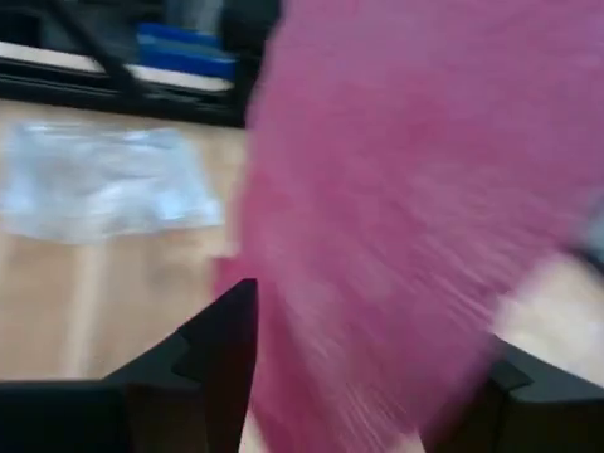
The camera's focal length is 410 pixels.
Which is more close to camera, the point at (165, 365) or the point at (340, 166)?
The point at (165, 365).
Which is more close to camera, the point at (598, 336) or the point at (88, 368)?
The point at (88, 368).
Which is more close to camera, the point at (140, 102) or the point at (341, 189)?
The point at (341, 189).
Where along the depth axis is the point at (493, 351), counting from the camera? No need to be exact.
7 centimeters.
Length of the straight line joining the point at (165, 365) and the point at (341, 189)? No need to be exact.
5 centimeters.
